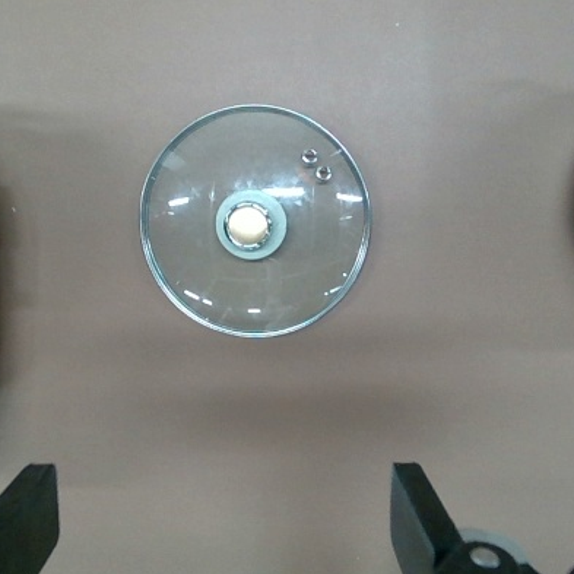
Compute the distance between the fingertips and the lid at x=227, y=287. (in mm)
About 441 mm.
